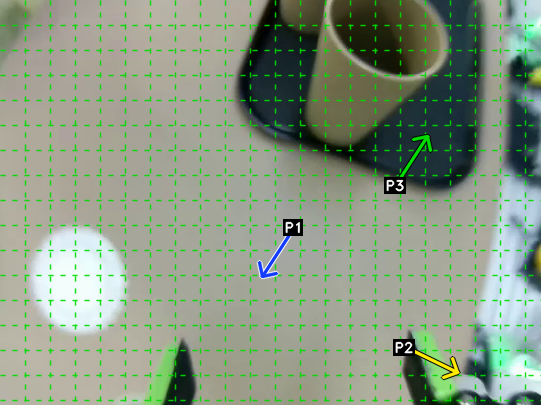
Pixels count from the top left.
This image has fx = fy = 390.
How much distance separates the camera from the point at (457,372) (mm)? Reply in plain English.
Relative to the camera, the point at (457,372) sits at a depth of 344 mm.
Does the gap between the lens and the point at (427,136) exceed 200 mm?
Yes.
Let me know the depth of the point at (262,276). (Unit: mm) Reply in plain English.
The point at (262,276) is at a depth of 353 mm.
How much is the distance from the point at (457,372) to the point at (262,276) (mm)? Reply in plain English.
The actual distance between the point at (457,372) and the point at (262,276) is close to 226 mm.
